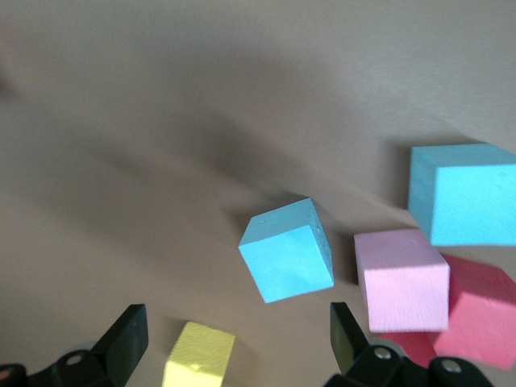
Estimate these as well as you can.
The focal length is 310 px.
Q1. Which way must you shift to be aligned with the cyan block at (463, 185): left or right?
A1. right

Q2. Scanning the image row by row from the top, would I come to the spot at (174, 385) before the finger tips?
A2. no

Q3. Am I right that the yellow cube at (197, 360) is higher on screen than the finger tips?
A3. no

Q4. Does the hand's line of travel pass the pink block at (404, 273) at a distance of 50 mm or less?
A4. no

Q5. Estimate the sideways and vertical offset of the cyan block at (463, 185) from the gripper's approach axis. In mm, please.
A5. right 150 mm, then up 61 mm

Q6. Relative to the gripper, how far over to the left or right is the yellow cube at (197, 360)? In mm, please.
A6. left 53 mm

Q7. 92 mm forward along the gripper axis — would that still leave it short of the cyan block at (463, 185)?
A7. no

